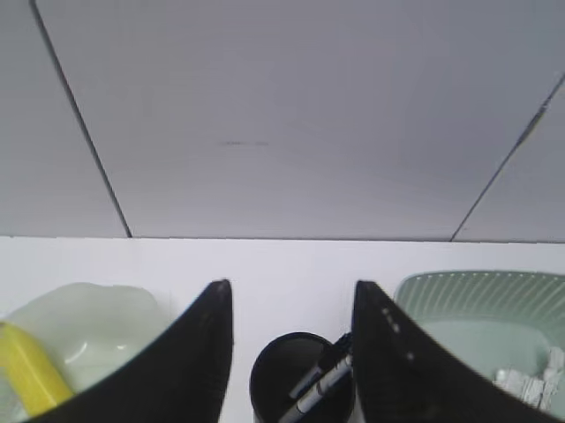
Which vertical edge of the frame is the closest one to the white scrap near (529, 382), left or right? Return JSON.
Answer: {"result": "right"}
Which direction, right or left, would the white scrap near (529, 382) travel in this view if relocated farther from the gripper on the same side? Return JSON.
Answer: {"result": "right"}
